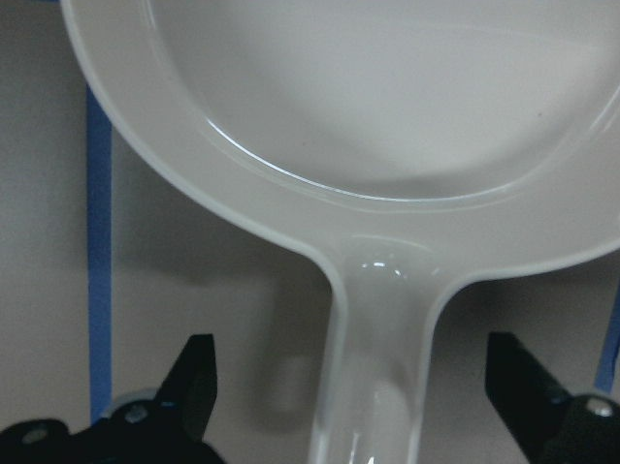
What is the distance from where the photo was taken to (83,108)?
181 millimetres

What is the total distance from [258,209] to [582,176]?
12.7cm

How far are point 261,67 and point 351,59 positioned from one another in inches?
1.40

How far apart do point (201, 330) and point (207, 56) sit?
0.115 metres

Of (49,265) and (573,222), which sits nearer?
(573,222)

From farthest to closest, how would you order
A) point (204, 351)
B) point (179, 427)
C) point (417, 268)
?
point (417, 268) → point (204, 351) → point (179, 427)

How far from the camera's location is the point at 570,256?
139 millimetres

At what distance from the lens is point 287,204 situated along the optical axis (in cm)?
16.7

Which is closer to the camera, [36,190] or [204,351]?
[204,351]

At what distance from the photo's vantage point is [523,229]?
16.3 centimetres

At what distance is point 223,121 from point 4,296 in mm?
122

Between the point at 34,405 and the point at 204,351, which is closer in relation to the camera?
the point at 204,351

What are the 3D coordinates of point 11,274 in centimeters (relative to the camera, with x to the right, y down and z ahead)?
(-12.7, 1.8, 19.4)

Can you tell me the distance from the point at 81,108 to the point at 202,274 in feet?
0.269

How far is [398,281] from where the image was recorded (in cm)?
15.0

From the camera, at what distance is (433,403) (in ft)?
0.708

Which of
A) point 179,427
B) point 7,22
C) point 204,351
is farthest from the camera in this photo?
point 7,22

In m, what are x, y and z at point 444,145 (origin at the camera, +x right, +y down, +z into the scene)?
(0.056, -0.036, 0.187)

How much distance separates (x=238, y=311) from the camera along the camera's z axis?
202 millimetres

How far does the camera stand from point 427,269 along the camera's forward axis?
153 mm

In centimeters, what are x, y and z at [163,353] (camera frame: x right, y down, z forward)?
(-6.6, 5.4, 20.5)

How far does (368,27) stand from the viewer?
176 millimetres

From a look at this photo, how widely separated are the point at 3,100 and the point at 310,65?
122 mm
